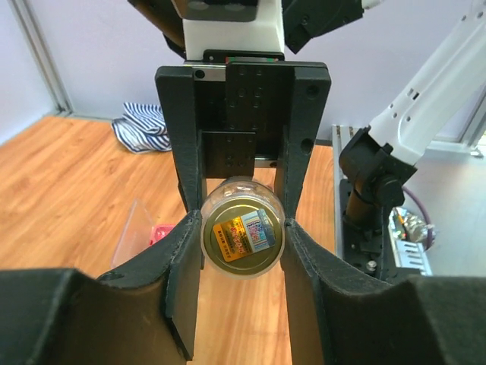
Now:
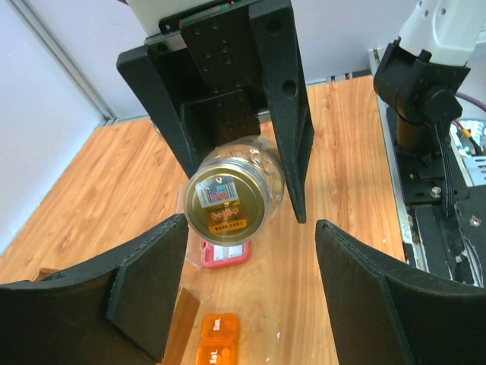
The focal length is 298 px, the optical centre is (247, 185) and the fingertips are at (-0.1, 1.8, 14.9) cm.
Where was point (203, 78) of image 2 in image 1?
[226, 113]
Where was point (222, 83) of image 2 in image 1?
[240, 122]
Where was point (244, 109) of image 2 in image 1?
[248, 150]
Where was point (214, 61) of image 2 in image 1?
[243, 102]
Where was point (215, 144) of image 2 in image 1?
[209, 175]
